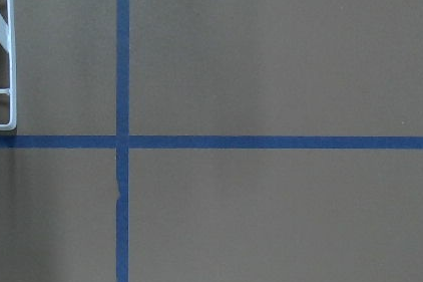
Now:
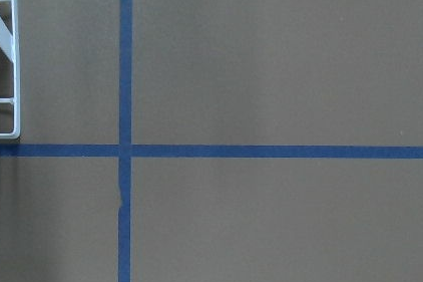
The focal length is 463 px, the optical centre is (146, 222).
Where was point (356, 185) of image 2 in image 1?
[356, 175]
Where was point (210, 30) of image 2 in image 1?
[209, 19]
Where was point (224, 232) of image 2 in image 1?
[222, 223]
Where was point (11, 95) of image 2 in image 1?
[7, 86]
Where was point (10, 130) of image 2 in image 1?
[6, 122]
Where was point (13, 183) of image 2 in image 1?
[10, 174]
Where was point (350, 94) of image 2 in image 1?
[350, 84]
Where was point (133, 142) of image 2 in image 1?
[131, 132]
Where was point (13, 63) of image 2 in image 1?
[9, 53]
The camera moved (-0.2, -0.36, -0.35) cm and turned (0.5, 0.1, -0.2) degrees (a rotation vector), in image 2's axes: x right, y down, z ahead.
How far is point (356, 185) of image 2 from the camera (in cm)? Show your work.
In image 1: (356, 175)
Lens distortion: small
Corrected for the turn = (356, 175) rotated by (-0.5, -0.1, 0.2) degrees = (355, 180)
Parallax in y = 180 - 185 = -5 px, too small to triangulate
Depth by eye: about 37.6 cm
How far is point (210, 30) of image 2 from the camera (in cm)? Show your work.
In image 1: (209, 19)
Lens distortion: small
Corrected for the turn = (209, 19) rotated by (-0.5, -0.1, 0.2) degrees = (209, 24)
Parallax in y = 24 - 30 = -6 px, too small to triangulate
Depth by eye: about 37.0 cm
